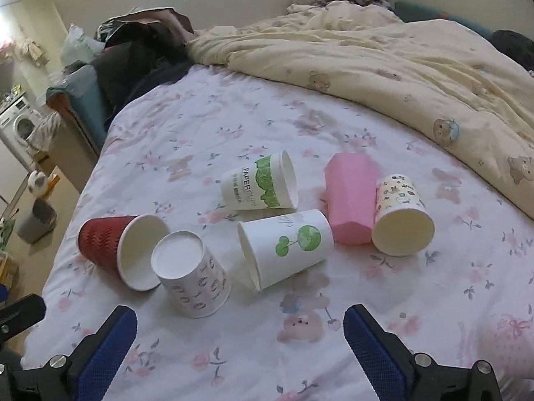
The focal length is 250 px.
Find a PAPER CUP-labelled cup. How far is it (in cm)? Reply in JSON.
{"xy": [262, 184], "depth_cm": 27.9}
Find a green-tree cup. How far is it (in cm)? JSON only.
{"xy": [287, 248], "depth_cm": 22.2}
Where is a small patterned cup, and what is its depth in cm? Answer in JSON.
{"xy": [402, 217], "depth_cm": 20.8}
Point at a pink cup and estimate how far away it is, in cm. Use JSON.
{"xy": [351, 205], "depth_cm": 24.3}
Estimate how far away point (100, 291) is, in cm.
29.3
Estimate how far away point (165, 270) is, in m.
0.217
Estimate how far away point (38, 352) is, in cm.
22.8
